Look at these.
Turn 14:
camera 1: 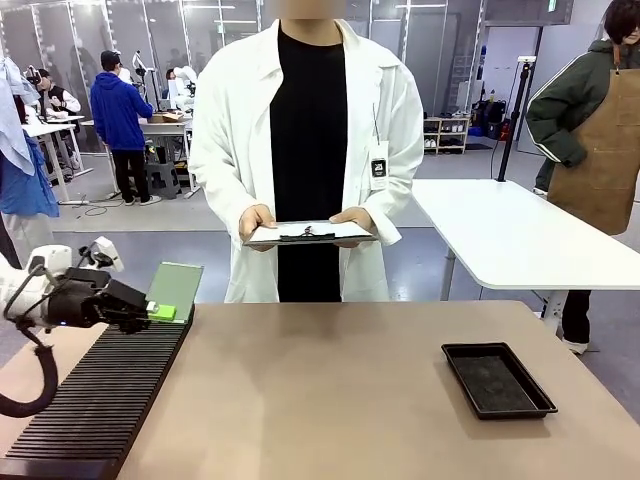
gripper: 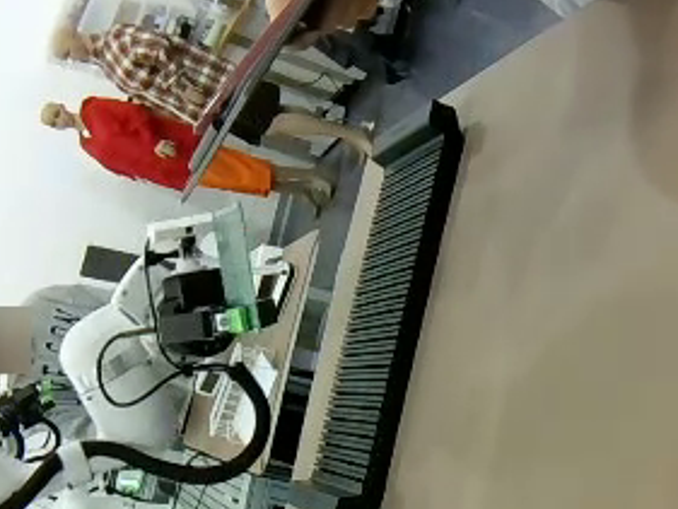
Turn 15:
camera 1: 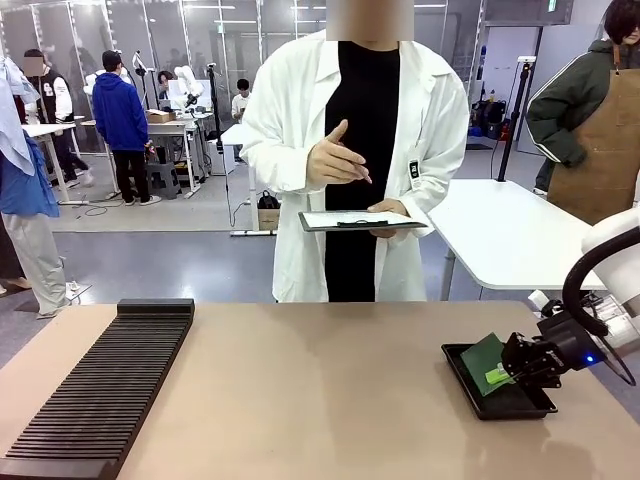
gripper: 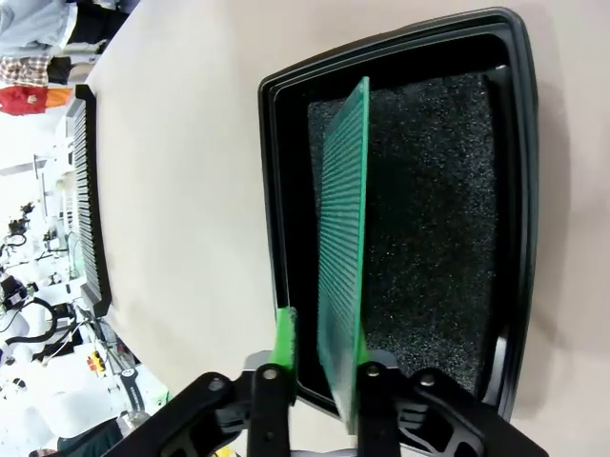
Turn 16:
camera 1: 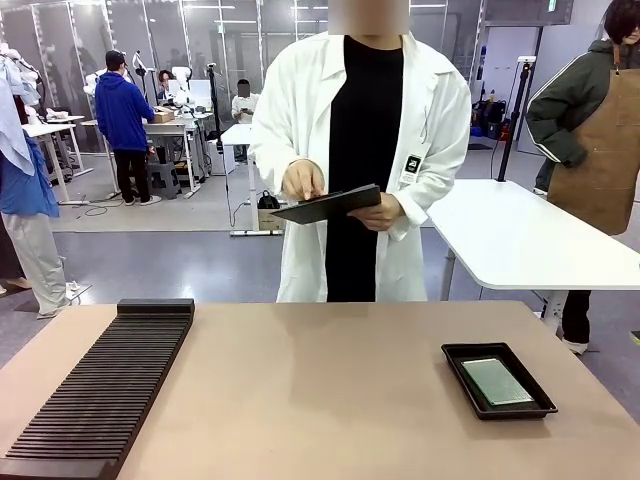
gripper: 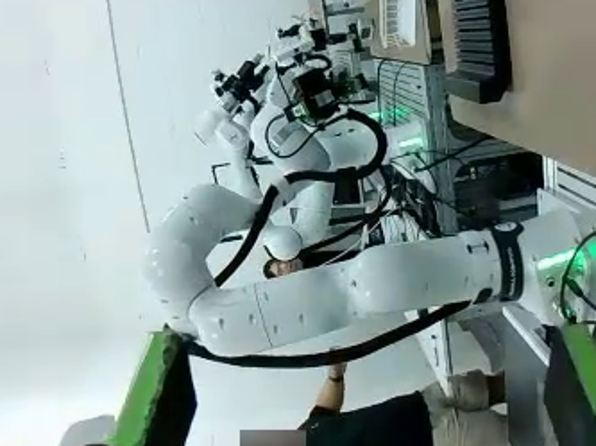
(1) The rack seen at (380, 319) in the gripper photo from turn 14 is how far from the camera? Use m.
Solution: Approximately 0.99 m.
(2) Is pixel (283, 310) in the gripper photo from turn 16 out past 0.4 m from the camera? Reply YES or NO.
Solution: YES.
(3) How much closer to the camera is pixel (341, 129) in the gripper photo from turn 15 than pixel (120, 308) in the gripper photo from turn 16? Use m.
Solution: 5.36 m.
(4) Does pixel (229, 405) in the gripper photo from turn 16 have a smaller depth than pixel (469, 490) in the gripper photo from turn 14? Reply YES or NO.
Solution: NO.
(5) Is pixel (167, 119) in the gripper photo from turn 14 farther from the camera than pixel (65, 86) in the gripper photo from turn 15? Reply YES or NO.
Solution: YES.
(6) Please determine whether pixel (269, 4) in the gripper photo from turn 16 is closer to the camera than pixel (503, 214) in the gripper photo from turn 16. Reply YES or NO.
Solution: NO.
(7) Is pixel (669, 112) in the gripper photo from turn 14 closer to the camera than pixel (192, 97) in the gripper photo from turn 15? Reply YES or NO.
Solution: NO.
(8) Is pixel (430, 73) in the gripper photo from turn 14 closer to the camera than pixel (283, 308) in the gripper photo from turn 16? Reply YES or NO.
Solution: NO.
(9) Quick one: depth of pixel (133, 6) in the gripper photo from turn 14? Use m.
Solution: Approximately 5.32 m.
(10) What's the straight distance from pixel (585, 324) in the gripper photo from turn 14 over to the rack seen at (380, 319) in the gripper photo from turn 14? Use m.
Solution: Approximately 0.38 m.
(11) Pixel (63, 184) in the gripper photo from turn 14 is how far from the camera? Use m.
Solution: Approximately 5.07 m.
